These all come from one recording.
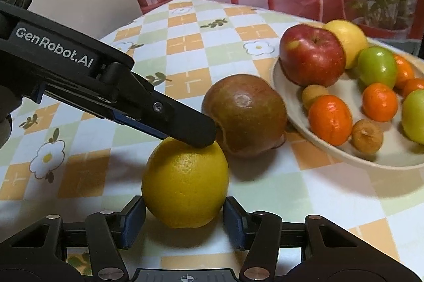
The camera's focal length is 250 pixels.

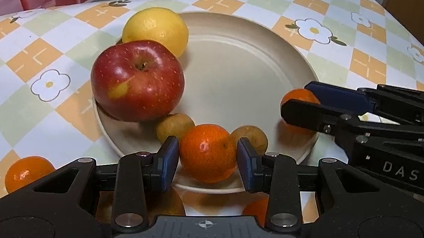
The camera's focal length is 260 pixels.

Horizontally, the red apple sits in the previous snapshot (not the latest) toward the right.
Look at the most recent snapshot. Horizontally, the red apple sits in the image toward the left.
